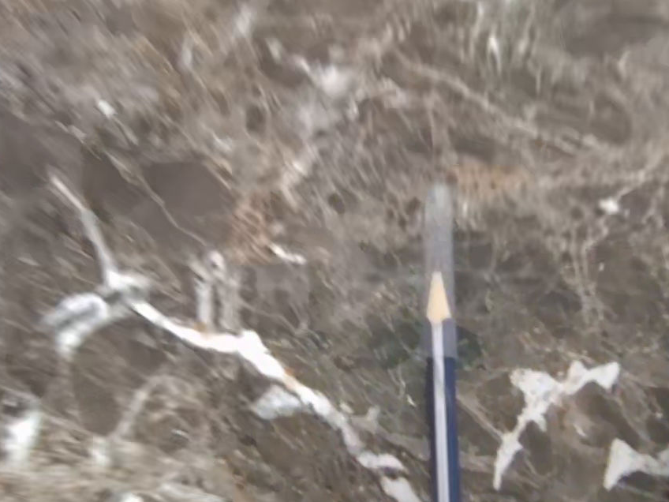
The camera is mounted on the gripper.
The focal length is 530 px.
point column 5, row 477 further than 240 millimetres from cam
No
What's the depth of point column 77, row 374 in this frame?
Roughly 15.1 centimetres
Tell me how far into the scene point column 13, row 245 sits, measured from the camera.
Roughly 16.9 centimetres
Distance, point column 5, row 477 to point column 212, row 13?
Roughly 15.3 centimetres
